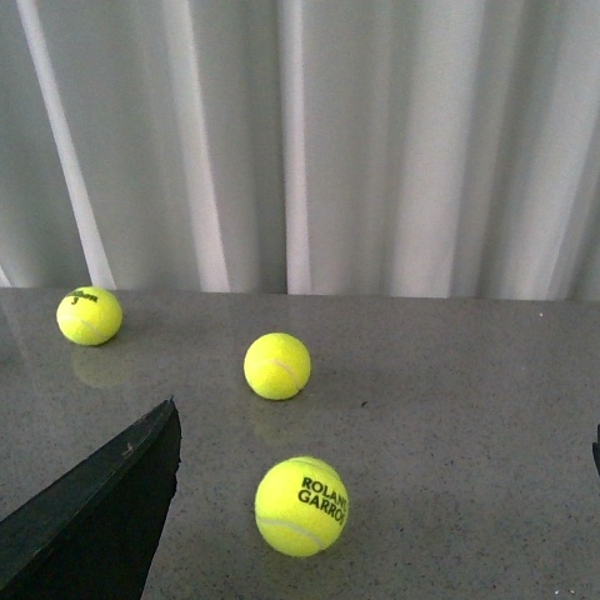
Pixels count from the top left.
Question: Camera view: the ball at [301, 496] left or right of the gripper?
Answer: left

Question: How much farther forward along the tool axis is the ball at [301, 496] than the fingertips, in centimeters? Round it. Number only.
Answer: 15

